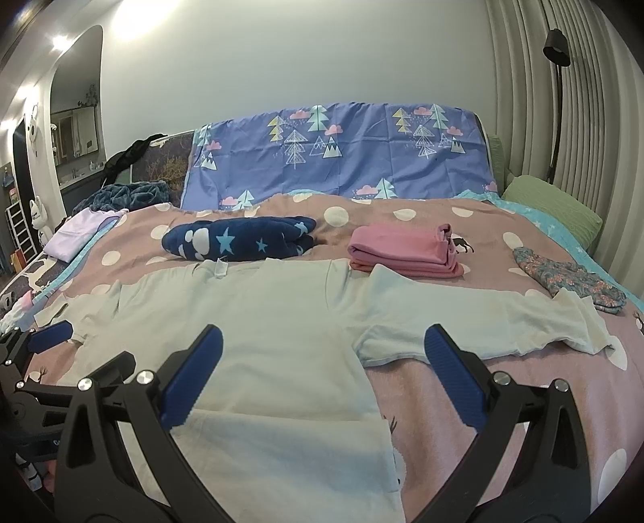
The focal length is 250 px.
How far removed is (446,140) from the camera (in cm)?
98.3

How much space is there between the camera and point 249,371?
25.0 cm

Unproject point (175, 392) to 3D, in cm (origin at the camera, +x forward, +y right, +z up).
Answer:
(6.2, -5.0, -4.6)

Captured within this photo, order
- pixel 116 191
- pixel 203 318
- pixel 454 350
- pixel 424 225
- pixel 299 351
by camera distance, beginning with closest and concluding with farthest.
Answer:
pixel 454 350 < pixel 299 351 < pixel 203 318 < pixel 424 225 < pixel 116 191

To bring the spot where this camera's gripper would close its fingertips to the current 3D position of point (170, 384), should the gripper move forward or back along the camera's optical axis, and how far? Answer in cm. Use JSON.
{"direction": "back", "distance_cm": 6.7}

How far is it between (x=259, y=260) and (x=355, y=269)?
0.21 meters

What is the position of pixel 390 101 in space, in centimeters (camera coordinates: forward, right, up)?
(111.3, 35.8, 82.7)

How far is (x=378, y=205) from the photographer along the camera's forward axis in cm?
74.6

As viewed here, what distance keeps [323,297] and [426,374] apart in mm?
182

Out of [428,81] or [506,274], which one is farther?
[428,81]

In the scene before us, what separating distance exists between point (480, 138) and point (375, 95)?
59.7 centimetres

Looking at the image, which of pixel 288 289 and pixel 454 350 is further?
pixel 288 289

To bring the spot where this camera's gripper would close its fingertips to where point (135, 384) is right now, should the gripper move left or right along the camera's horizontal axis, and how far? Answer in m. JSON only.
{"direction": "left", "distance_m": 0.064}

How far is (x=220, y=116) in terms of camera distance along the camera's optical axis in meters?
1.15

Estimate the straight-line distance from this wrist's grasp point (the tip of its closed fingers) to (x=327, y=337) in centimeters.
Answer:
16.9

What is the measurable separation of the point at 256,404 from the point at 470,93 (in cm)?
169.0

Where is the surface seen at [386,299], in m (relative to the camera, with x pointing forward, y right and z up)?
(0.319, 0.083, -0.058)

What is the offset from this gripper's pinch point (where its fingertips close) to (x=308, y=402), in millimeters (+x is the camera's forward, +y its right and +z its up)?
(86, -16, -111)

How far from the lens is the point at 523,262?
1.500 ft

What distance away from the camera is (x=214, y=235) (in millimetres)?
519

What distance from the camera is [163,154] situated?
108.7 centimetres

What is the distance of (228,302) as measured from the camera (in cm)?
35.7

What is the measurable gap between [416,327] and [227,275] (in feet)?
1.07

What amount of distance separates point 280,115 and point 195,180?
1.684ft

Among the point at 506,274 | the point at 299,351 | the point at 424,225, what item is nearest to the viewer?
the point at 299,351

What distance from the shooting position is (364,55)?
100.3cm

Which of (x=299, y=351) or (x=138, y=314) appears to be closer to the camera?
(x=299, y=351)
